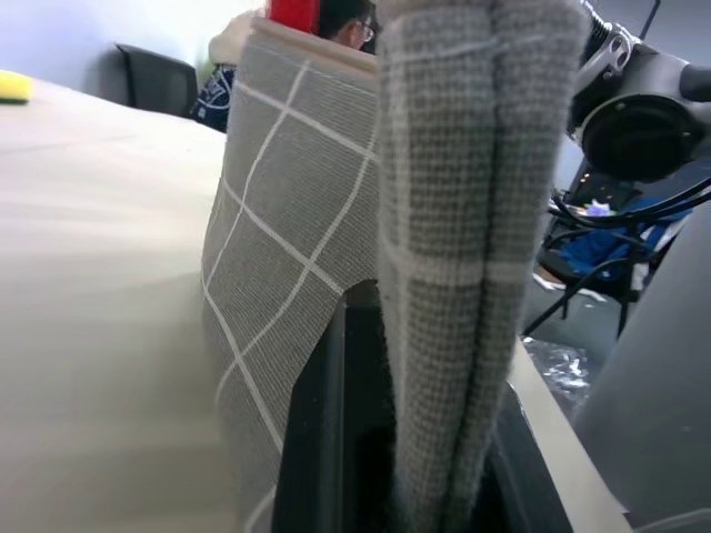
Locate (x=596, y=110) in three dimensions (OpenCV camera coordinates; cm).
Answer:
(15.7, -10.2, 28.2)

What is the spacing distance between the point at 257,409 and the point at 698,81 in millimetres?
324

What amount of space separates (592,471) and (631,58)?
0.26 m

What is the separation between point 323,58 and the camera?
0.13 meters

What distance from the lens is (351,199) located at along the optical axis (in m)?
0.11

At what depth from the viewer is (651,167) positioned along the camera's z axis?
0.910ft

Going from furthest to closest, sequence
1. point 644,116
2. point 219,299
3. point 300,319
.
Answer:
point 644,116
point 219,299
point 300,319

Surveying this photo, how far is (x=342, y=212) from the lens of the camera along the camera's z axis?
0.364 feet

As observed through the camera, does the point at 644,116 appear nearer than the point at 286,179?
No

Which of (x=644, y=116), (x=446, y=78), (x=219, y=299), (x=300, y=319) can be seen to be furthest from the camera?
(x=644, y=116)

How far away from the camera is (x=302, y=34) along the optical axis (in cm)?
14.0

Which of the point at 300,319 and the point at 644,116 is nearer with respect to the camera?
the point at 300,319

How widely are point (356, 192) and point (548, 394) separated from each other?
0.20 m

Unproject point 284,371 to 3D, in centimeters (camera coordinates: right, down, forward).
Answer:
(-1.8, 2.8, 11.6)

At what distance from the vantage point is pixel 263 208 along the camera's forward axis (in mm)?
142

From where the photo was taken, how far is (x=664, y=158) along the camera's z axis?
274mm

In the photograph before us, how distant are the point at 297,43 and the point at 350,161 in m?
0.06

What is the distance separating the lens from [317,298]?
0.11 m

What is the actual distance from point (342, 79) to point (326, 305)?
0.06 meters

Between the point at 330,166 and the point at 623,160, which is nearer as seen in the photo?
the point at 330,166

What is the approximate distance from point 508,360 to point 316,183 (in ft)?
0.26

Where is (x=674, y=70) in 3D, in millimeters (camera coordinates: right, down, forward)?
(205, -126, 278)

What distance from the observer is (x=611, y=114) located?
27.5cm
